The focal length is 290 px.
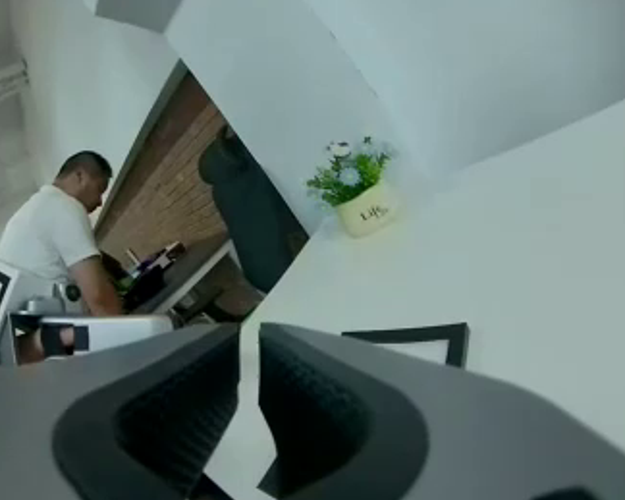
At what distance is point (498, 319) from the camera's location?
0.29 meters

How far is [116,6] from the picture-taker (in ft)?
1.64

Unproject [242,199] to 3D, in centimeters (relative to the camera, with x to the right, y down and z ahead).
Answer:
(-25.9, -18.3, 104.7)

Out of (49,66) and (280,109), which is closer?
(280,109)

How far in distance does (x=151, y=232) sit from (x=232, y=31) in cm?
215.4

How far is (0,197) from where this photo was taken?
3.25 metres

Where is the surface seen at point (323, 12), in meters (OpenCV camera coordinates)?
(0.043, -0.478, 0.480)

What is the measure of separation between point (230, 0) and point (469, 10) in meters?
0.55

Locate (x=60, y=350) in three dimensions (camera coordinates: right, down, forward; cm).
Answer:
(-17.7, 8.4, 16.6)

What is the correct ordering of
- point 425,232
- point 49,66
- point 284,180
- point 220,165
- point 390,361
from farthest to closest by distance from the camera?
point 49,66 → point 220,165 → point 284,180 → point 425,232 → point 390,361

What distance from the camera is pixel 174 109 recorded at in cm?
112.8

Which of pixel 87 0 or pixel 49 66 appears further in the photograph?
pixel 49 66

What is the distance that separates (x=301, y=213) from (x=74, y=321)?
0.75m

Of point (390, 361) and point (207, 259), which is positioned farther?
point (207, 259)

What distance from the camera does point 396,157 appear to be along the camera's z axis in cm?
61.6

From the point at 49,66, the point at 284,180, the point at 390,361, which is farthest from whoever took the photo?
the point at 49,66

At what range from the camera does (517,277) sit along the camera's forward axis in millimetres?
312

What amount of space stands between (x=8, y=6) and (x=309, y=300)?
3.01 meters

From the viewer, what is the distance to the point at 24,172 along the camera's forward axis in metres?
3.35

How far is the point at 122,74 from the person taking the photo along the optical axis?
947 mm

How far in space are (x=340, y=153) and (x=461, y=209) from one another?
0.24 m

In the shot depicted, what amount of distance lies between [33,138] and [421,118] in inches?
164.73

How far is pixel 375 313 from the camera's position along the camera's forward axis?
0.41 meters
